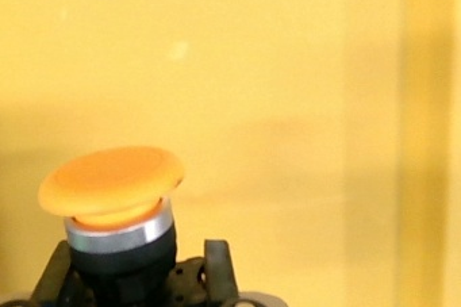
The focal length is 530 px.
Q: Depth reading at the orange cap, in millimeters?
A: 132 millimetres.
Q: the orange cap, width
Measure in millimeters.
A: 38 millimetres.
